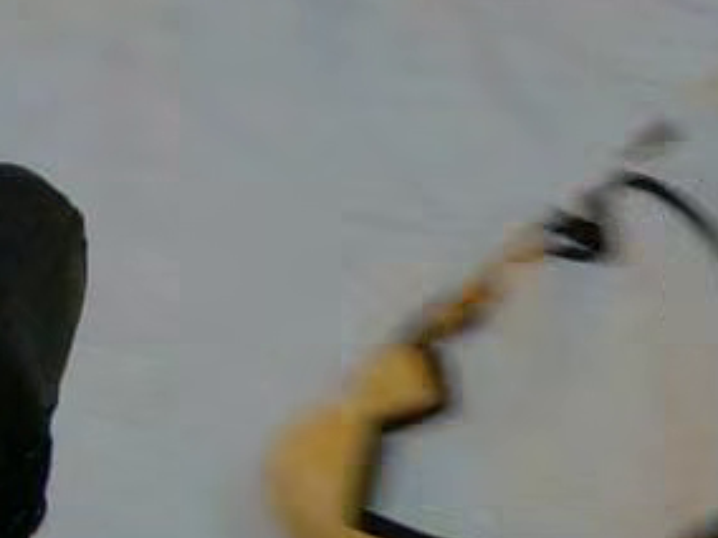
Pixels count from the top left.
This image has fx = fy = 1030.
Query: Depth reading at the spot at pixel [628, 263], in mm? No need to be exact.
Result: 270 mm.
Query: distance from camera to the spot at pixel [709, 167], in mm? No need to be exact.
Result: 290 mm.
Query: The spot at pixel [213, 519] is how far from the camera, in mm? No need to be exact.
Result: 260 mm.
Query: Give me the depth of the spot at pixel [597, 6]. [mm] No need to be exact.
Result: 373 mm.
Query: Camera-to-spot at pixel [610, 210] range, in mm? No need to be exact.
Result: 280 mm.
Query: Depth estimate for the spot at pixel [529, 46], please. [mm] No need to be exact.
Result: 362 mm.
